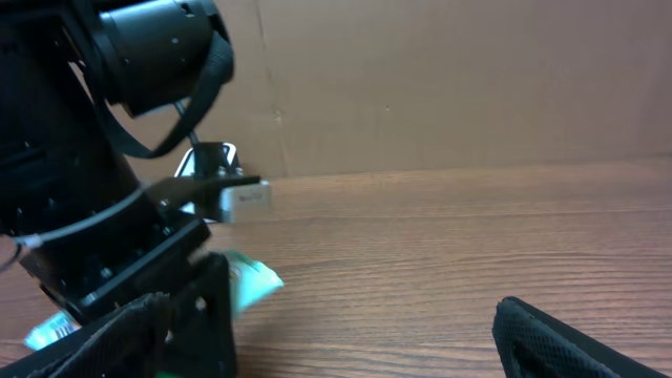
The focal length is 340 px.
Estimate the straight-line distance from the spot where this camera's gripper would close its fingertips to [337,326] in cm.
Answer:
24.6

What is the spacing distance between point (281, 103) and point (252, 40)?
0.111m

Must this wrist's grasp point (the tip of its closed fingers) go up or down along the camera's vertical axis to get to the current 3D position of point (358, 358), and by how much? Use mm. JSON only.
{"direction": "down", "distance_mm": 110}

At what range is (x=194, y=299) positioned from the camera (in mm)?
182

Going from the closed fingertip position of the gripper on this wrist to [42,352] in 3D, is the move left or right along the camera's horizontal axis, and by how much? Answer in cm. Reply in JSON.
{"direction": "left", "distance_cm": 5.3}

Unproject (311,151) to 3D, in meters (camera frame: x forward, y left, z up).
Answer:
(0.633, 0.040, 0.067)

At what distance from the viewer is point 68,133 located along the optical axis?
0.151 m

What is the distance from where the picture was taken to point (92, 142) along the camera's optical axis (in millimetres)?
160

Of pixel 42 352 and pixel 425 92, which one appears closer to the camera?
pixel 42 352

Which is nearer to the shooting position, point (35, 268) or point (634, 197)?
point (35, 268)

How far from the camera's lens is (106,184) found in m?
0.164

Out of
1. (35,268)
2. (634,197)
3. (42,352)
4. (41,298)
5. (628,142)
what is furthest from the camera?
(628,142)

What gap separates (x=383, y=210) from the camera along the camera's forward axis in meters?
0.507

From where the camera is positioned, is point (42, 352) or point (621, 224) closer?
point (42, 352)

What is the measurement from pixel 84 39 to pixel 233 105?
478 millimetres

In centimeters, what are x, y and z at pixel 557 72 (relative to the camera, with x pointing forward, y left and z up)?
(53.1, -35.3, 18.0)

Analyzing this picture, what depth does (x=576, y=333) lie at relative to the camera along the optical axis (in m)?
0.070

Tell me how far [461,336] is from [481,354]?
0.070 feet

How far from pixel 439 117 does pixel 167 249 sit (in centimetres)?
51.2

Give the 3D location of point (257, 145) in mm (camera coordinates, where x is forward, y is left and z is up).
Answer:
(639, 141, 79)

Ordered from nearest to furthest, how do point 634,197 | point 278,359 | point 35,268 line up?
point 35,268
point 278,359
point 634,197

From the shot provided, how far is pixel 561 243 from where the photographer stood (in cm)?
39.6

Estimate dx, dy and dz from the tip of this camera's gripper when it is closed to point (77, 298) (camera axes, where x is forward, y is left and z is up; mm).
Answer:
(53, 112, -14)

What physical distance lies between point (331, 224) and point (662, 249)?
38.1cm

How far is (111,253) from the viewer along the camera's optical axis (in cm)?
16.5

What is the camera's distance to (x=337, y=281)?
37.6cm

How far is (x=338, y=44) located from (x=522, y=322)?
21.16 inches
